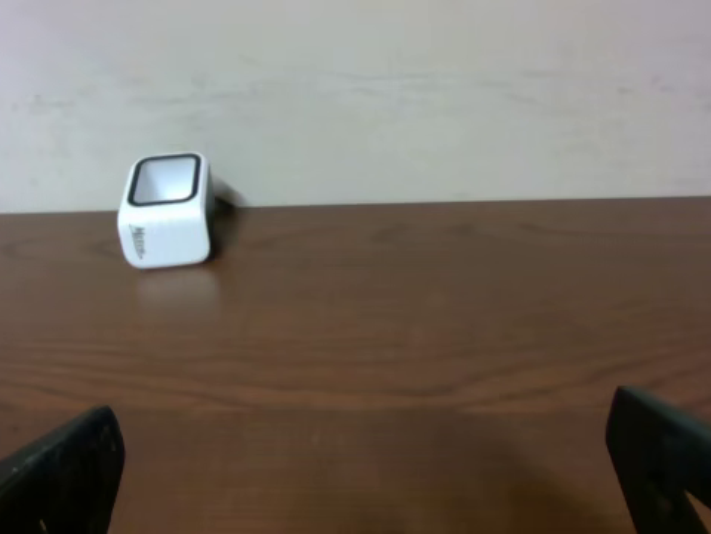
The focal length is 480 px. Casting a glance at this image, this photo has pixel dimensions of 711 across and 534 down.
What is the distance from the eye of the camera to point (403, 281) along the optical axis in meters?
0.44

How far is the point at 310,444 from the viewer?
0.29m

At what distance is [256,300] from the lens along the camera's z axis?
43.1cm

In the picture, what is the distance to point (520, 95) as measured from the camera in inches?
20.31

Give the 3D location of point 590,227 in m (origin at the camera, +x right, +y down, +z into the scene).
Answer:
(0.251, -0.042, 0.513)

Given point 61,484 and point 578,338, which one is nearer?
point 61,484

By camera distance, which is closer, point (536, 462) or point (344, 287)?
point (536, 462)

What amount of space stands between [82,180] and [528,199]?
55.8cm

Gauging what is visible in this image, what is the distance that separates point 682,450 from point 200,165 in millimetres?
499

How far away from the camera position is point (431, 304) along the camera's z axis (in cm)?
41.0

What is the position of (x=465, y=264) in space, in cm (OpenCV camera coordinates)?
(10.6, -0.2, 46.4)

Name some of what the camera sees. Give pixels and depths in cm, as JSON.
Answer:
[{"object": "wall", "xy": [477, 89], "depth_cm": 51.6}]

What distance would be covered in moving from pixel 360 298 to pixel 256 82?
0.918 feet

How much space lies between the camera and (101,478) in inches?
3.46

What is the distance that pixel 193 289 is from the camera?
45.1cm

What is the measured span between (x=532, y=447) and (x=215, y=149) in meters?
0.47

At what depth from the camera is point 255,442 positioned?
11.70 inches

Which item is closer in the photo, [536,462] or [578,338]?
[536,462]
